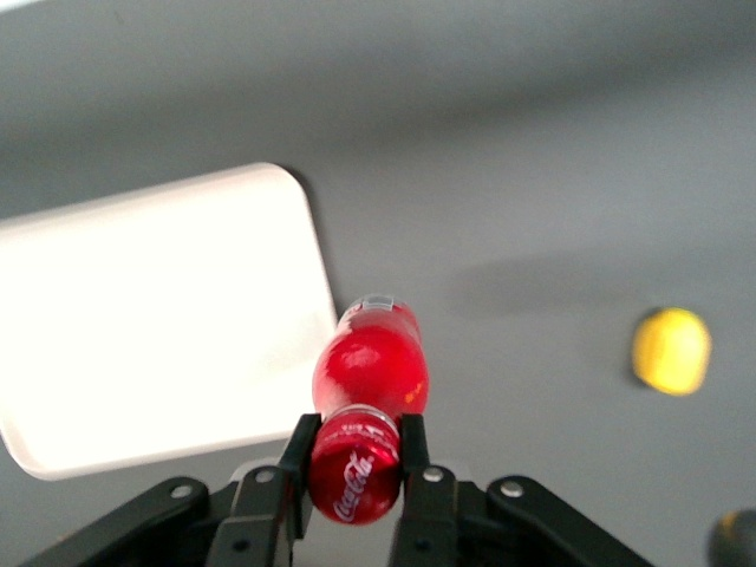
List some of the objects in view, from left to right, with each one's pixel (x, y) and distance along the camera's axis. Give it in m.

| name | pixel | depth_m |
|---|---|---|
| white tray | [186, 317] | 0.443 |
| yellow plastic cap | [671, 352] | 0.413 |

